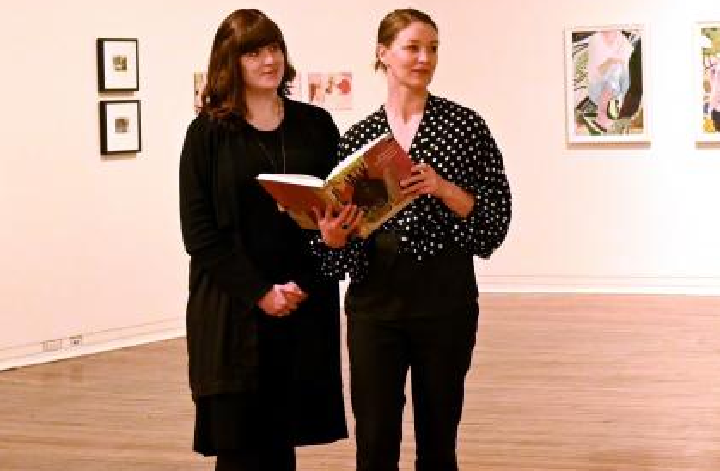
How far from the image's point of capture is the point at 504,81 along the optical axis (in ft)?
57.5

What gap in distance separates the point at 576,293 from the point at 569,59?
81.0 inches

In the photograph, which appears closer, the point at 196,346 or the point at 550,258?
the point at 196,346

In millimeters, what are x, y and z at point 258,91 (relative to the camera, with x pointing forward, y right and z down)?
(5893, -299, -427)

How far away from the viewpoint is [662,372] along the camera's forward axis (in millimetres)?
11477

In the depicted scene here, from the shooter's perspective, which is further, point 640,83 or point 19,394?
point 640,83

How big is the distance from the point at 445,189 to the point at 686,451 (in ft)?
11.2

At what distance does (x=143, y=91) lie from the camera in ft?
47.2

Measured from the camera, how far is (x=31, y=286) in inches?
521

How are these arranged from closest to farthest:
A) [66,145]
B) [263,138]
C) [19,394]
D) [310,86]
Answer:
[263,138] → [19,394] → [66,145] → [310,86]

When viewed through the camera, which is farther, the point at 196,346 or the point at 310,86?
the point at 310,86

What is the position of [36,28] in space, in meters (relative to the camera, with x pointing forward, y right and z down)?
(13.37, -2.15, -1.38)

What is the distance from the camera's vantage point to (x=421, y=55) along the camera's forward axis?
570 centimetres

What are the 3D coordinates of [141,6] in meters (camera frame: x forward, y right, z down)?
(14.35, -1.56, -1.65)

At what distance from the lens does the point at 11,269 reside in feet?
42.9

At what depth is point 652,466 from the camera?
833cm

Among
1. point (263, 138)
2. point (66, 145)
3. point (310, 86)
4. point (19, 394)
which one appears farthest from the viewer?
point (310, 86)

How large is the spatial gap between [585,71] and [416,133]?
11.5 m

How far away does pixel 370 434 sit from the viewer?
586 cm

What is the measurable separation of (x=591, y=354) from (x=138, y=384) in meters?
2.90

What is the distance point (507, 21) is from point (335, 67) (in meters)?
1.75

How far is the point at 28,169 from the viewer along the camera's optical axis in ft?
43.5

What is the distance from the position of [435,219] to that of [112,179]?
8532 mm
